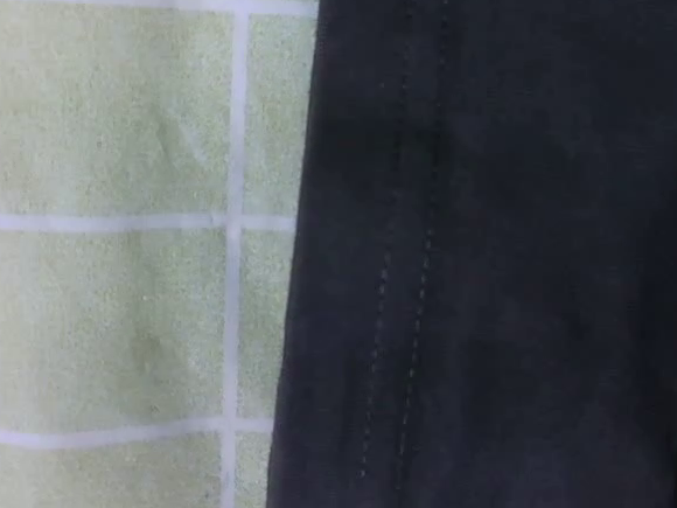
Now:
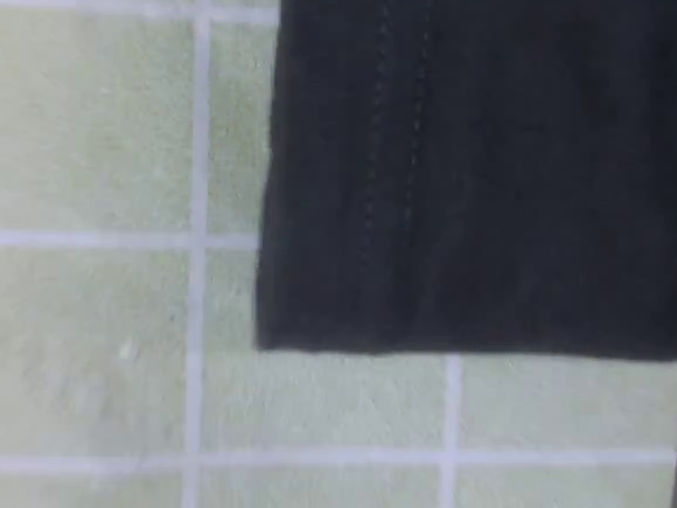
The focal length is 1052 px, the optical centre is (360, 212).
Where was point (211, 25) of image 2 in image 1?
[242, 231]
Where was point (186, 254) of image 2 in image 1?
[218, 435]
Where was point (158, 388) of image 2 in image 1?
out of view
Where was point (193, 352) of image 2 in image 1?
out of view
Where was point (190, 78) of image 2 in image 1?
[225, 286]
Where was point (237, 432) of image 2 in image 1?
out of view
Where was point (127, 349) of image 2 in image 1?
out of view
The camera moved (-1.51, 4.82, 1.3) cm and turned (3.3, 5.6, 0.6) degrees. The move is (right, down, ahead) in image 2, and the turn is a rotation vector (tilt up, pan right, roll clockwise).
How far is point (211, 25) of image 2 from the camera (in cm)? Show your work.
Match in image 1: (242, 231)
Lens distortion: small
Without the rotation = (242, 231) rotated by (-3.3, -5.6, -0.6) degrees = (136, 294)
Disparity in y = 294 - 25 = 269 px
Pixels from centre = 294 - 212 = 82 px
Depth = (focal length * move down - pixels from centre * move ahead) / disparity = (1052 * 4.82 - 82 * 1.3) / 269 = (5070.64 - 106.6) / 269 = 4964.04 / 269 = 18.5 cm
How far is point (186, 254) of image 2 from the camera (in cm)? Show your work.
Match in image 1: (218, 435)
Lens distortion: small
Without the rotation = (218, 435) rotated by (-3.3, -5.6, -0.6) degrees = (111, 506)
Disparity in y = 506 - 254 = 252 px
Pixels from centre = 506 - 212 = 294 px
Depth = (focal length * move down - pixels from centre * move ahead) / disparity = (1052 * 4.82 - 294 * 1.3) / 252 = (5070.64 - 382.2) / 252 = 4688.44 / 252 = 18.6 cm
